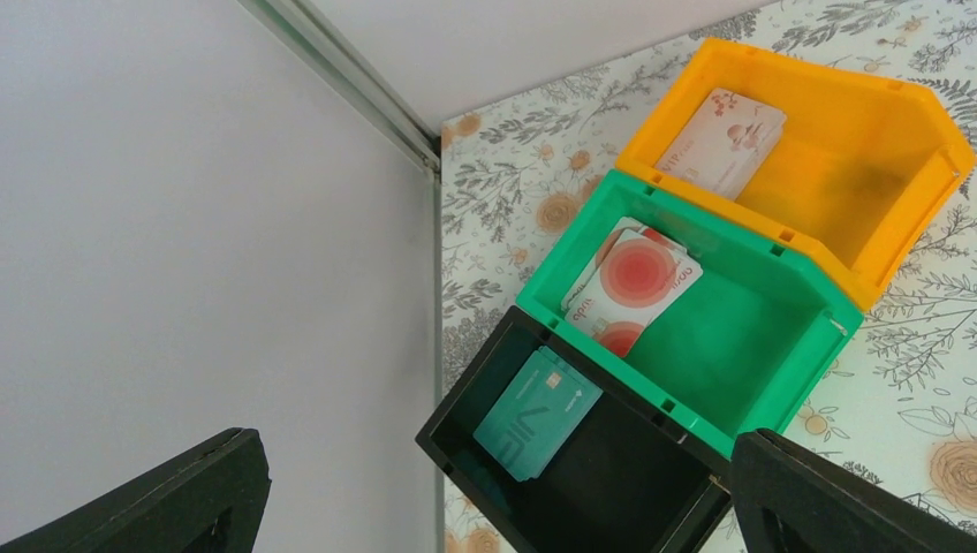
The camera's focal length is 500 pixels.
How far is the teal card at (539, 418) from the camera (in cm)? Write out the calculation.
True span ~ 5.8 cm
Endpoints: (505, 392), (565, 439)
Span in the image = sqrt((565 - 505)**2 + (439 - 392)**2) = 76 px
Depth = focal length * true span / span in the image = 500 * 5.8 / 76 = 38.2 cm
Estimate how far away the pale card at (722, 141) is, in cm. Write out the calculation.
True span ~ 6.1 cm
Endpoints: (690, 118), (757, 167)
Span in the image = sqrt((757 - 690)**2 + (167 - 118)**2) = 83 px
Depth = focal length * true span / span in the image = 500 * 6.1 / 83 = 36.7 cm
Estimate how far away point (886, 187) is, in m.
0.344
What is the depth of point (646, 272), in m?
0.361
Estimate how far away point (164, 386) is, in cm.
27.0
